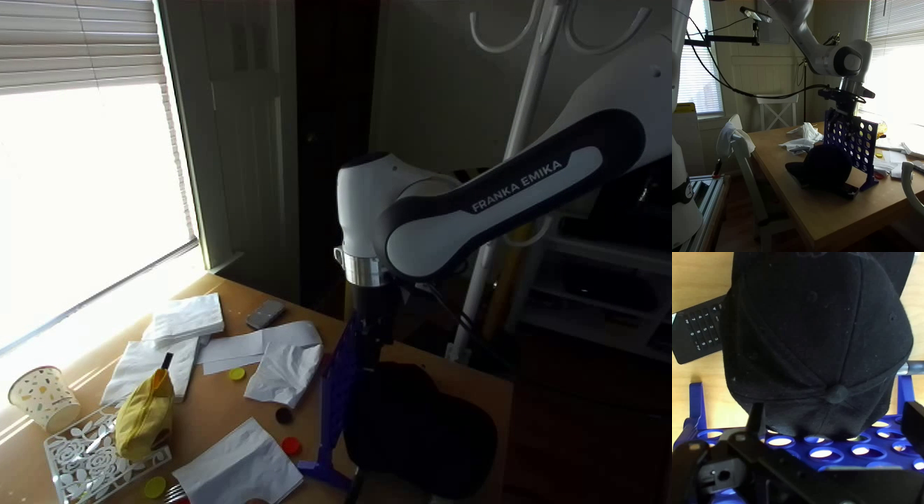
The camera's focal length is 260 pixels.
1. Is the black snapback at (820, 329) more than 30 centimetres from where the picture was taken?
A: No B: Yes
A
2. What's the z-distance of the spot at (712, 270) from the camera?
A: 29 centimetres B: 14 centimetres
A
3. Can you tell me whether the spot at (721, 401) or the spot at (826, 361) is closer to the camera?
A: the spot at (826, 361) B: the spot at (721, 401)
A
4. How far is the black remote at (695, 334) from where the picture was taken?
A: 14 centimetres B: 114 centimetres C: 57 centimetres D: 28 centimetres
D
